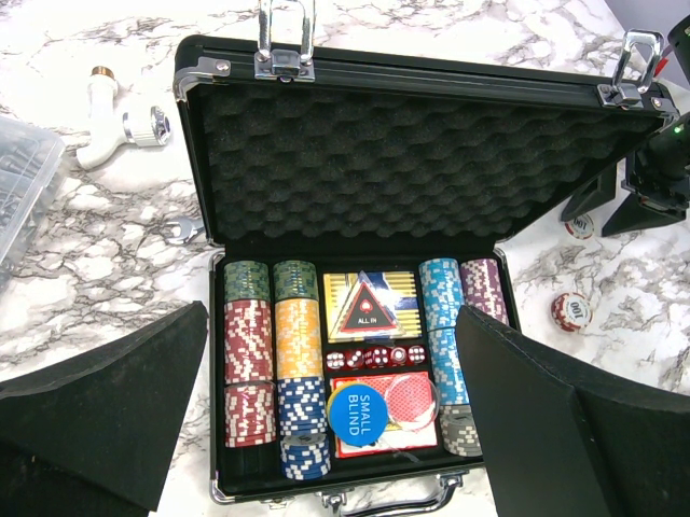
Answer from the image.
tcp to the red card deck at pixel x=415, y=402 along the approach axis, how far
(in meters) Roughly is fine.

0.07 m

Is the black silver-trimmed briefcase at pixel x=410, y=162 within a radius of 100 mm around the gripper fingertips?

no

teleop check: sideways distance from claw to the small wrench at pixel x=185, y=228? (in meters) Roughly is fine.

0.15 m left

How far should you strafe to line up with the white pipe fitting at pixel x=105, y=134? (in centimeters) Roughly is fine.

23 cm left

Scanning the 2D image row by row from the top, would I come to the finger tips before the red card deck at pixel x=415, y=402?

yes

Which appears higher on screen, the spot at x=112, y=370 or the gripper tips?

the gripper tips

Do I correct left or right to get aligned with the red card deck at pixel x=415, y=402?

right

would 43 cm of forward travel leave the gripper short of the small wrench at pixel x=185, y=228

no

